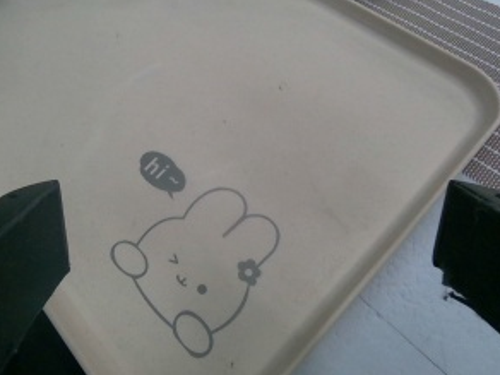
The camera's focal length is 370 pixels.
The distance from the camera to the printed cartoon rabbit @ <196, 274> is 18 centimetres.
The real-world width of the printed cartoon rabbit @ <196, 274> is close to 7 centimetres.
